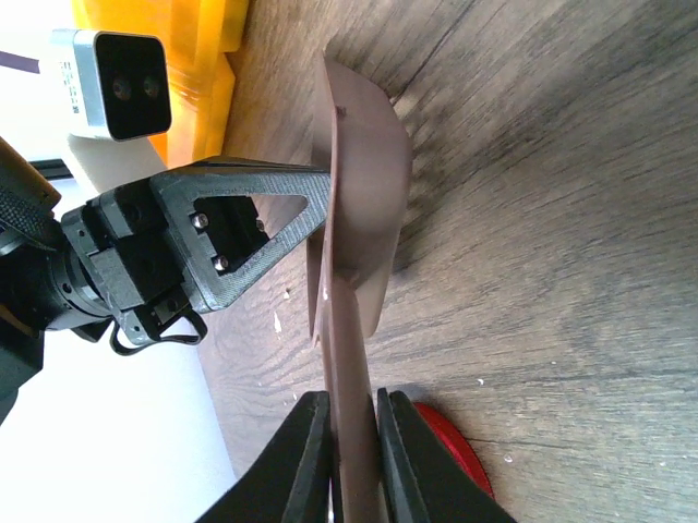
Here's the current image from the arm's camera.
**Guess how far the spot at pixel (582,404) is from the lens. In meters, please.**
0.114 meters.

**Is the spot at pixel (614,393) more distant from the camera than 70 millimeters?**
Yes.

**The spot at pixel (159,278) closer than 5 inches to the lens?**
No.

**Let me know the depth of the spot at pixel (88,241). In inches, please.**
6.7 inches.

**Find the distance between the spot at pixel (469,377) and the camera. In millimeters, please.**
151 millimeters.

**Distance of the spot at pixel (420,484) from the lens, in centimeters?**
5.7 centimeters.

